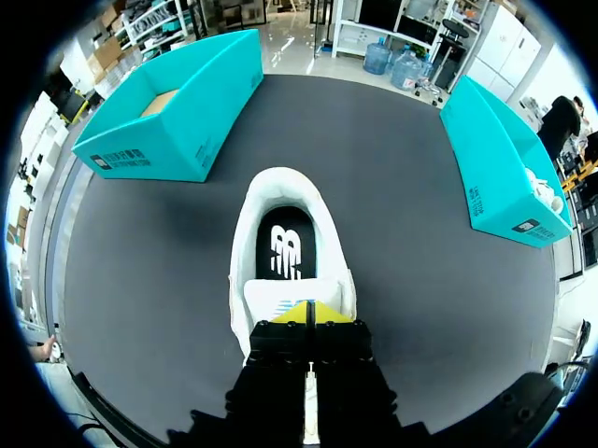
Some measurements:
Question: Tell me which of the bared insole at [285, 246] and the tongue at [288, 297] is more distant from the lens. Reply in plain English.
Answer: The bared insole is further away.

Question: Tell me which of the spot at pixel [211, 84] and the spot at pixel [152, 201] is more distant from the lens. Reply in plain English.
Answer: The spot at pixel [152, 201] is further away.

Question: Tell me which of the spot at pixel [265, 84] and the spot at pixel [205, 194] is more distant from the lens. Reply in plain English.
Answer: The spot at pixel [265, 84] is further away.

Question: From this vantage point, how far off is the spot at pixel [390, 267]? Reply in plain English.
Answer: I'd estimate 22.9 cm.

Question: The spot at pixel [444, 313] is less than 10 cm from camera, true?
Answer: no

Question: What's the range from the camera to the spot at pixel [214, 221]? Reply in plain English.
Answer: Around 23.7 cm.

